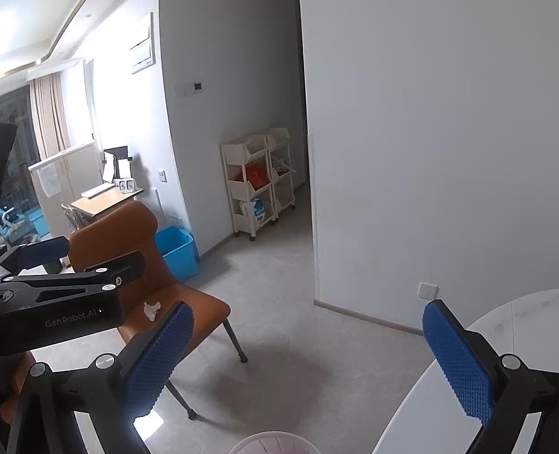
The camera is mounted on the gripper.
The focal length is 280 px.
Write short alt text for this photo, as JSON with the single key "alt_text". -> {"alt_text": "View past an open black and blue gripper into a white-walled room with a brown chair, a blue bin and a white shelf cart"}
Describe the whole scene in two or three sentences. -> A black gripper with blue textured pads is held open in a room with white walls and a pale grey floor. A brown chair with a crumpled white item on its seat stands on the left, near a blue bin and a small desk, and a white shelf cart stands farther back. The edge of a white rounded table is visible at the lower right.
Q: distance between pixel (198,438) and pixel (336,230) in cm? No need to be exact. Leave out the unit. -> 123
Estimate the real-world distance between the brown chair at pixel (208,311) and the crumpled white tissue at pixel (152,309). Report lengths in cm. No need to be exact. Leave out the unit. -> 26
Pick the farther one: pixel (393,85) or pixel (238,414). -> pixel (238,414)
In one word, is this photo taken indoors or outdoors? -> Indoors
